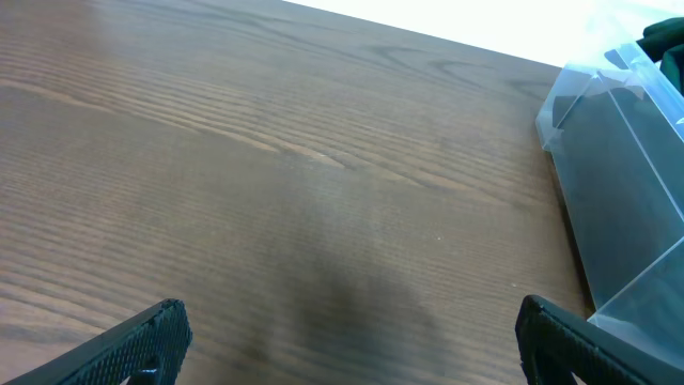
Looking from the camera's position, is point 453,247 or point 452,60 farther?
point 452,60

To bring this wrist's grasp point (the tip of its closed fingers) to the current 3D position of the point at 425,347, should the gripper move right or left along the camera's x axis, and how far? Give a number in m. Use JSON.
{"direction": "right", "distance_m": 0.054}

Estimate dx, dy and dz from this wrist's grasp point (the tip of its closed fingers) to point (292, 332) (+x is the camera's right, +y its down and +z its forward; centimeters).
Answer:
(-3.1, 5.3, 11.9)

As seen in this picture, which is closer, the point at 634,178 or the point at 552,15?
the point at 634,178

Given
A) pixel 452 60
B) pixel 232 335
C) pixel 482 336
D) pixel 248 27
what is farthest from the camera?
pixel 452 60

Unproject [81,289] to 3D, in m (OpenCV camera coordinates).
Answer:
(-0.160, 0.059, 0.210)

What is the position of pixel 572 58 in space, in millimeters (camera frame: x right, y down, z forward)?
(251, -148, 378)

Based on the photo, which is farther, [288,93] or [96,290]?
[288,93]

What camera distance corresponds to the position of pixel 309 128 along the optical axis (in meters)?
0.348

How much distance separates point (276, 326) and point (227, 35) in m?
0.385

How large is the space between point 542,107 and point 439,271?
0.938ft

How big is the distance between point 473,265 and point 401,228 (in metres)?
0.063

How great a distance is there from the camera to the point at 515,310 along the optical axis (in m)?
0.252

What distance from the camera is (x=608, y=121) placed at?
0.287m

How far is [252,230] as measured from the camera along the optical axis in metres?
0.257

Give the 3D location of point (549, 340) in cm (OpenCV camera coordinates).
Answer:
(4.6, 3.3, 7.7)

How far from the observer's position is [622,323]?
0.234 m

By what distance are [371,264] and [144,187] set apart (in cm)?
18.4

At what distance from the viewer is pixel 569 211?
315mm

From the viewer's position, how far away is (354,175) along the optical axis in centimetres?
31.4

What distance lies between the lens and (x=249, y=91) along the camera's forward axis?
37.5 cm

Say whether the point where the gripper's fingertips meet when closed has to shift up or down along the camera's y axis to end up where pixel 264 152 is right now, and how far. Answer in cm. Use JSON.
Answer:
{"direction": "up", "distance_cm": 7.0}

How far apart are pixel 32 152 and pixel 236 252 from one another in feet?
0.618

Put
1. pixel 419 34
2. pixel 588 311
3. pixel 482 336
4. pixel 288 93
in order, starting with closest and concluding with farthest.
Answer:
pixel 482 336
pixel 588 311
pixel 288 93
pixel 419 34

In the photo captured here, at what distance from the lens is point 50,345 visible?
18.8 centimetres

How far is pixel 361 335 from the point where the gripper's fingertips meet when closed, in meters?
0.138

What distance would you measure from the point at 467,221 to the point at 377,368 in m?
0.150
